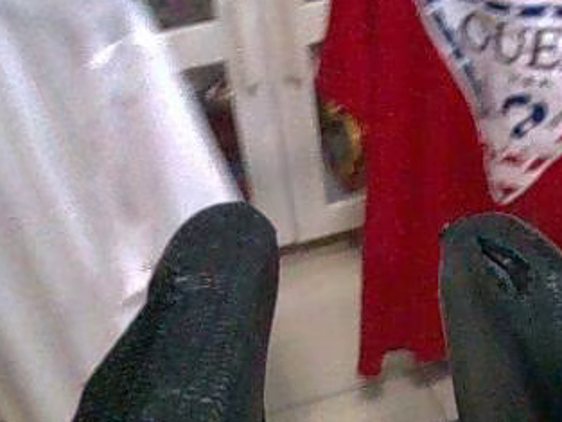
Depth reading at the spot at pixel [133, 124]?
Roughly 397 mm
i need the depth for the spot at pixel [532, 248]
Roughly 82 mm
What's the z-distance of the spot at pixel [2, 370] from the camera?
Roughly 600 mm
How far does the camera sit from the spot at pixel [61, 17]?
Roughly 388 mm
